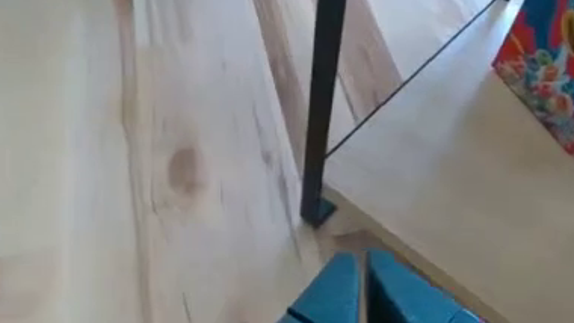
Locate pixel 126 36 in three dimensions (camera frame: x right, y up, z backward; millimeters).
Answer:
(-112, 87, -355)

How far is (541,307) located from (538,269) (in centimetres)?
1.8

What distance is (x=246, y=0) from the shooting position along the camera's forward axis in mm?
384

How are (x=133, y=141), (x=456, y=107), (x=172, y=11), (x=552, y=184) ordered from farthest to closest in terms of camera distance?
1. (x=172, y=11)
2. (x=133, y=141)
3. (x=456, y=107)
4. (x=552, y=184)

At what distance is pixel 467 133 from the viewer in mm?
257

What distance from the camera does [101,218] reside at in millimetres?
273

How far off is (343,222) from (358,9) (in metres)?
0.187

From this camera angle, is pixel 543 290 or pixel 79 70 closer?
pixel 543 290

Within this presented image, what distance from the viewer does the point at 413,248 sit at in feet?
0.714

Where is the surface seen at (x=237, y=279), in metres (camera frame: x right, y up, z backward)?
(-0.025, -0.062, -0.255)

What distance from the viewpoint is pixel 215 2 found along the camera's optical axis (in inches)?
15.01

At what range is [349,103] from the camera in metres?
0.327

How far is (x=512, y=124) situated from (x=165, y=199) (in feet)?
0.645

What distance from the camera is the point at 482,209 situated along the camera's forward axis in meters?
0.230

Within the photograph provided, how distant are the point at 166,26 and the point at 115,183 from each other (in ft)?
0.441

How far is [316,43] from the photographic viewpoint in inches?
6.95

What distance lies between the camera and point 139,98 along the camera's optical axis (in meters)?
0.323

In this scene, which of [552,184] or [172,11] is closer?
[552,184]

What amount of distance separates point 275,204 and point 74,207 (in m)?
0.110

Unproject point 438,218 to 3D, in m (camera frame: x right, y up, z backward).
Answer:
(0.072, -0.027, -0.227)

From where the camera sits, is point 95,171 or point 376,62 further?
point 376,62

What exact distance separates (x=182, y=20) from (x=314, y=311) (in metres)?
0.329

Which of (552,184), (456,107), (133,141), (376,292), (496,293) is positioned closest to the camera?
(376,292)
